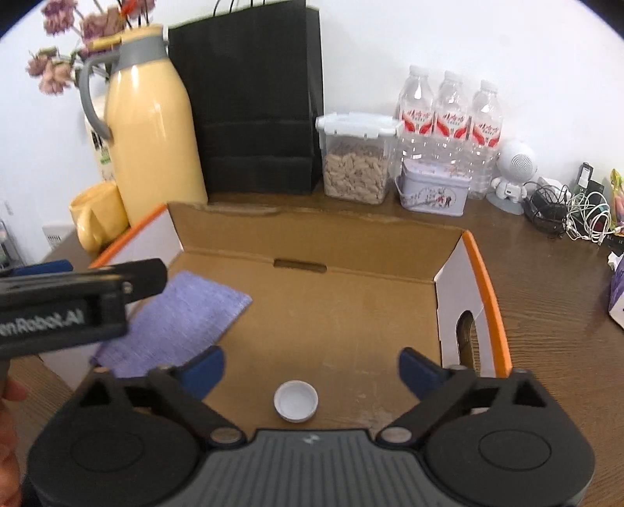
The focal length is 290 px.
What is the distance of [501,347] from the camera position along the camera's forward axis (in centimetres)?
14.3

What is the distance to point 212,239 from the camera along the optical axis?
0.321 metres

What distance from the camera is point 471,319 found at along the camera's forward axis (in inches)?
7.55

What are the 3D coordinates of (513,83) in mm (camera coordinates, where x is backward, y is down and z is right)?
(-333, -356, 359)

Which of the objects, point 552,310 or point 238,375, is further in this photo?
point 552,310

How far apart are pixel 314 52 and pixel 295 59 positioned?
39mm

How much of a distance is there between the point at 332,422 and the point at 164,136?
0.384 m

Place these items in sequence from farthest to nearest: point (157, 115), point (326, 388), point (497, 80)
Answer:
point (497, 80)
point (157, 115)
point (326, 388)

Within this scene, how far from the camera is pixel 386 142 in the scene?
0.357m

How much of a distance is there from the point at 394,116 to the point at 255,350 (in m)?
0.449

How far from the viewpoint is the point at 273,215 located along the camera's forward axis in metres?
0.281

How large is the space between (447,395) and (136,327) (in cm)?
27.1

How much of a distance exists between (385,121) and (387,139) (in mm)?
63

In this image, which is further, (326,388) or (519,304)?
(519,304)

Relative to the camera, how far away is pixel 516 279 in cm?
29.5

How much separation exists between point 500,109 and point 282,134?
37.9cm

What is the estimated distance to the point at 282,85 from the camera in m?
0.348

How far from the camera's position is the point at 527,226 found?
1.316 feet

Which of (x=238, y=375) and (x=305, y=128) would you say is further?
(x=305, y=128)

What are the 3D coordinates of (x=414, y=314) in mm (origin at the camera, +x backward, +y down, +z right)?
(-259, 31, 95)

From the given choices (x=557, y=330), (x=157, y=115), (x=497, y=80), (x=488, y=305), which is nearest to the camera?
(x=488, y=305)

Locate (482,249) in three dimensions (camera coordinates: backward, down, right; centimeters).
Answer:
(-34.3, -4.4, 22.9)

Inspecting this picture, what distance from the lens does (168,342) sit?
0.230 meters
